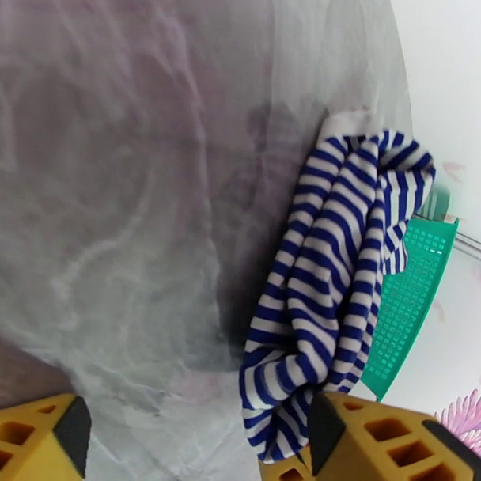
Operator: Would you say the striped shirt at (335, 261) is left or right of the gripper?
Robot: right
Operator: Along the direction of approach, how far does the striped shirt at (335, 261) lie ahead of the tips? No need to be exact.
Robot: 0.05 m
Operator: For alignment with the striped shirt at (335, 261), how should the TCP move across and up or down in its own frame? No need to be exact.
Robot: 0.05 m to the right and 0.02 m up
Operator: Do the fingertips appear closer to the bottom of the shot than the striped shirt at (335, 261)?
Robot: yes
